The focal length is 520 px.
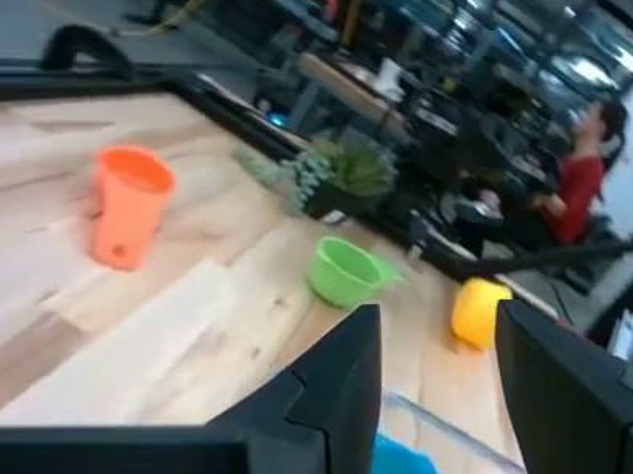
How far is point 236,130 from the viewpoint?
30.63 inches

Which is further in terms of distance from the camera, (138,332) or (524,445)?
(138,332)

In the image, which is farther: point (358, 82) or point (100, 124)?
point (358, 82)

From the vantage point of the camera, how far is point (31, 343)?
0.995 feet

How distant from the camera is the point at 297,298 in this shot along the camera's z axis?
484 mm

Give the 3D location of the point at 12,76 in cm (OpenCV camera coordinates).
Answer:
(-27.8, -14.9, 51.9)

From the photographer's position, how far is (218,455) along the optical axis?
0.120 feet

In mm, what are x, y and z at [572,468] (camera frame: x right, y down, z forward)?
(35, 32, 68)

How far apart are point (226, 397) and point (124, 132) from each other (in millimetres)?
356

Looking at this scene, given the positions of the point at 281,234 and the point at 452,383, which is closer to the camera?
the point at 452,383

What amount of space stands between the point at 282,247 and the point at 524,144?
29.9cm

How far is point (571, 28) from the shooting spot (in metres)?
3.929

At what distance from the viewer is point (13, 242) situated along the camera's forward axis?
1.181 feet

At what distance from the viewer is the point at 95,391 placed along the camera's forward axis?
0.297m

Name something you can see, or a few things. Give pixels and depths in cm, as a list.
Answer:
- orange cup (125,199): 42.3 cm
- plant (338,178): 62.3 cm

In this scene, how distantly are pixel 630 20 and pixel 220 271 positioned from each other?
4.533 metres

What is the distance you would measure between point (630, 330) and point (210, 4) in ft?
16.211

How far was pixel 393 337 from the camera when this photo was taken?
0.517 m
